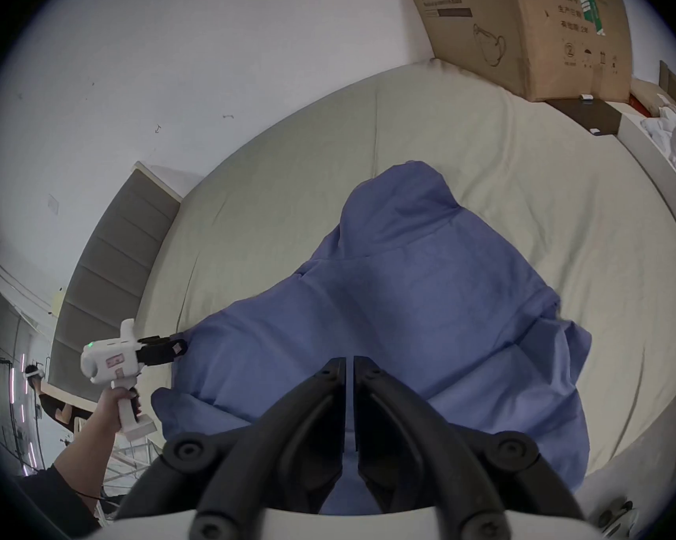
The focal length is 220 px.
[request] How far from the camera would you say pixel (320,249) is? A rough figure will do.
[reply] 13in
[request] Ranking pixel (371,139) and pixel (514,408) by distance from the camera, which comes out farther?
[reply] pixel (371,139)
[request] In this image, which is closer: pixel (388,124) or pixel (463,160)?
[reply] pixel (463,160)
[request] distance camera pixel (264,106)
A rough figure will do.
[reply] 31in
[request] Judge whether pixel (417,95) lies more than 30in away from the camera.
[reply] no
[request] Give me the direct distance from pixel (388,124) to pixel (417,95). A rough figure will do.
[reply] 7in
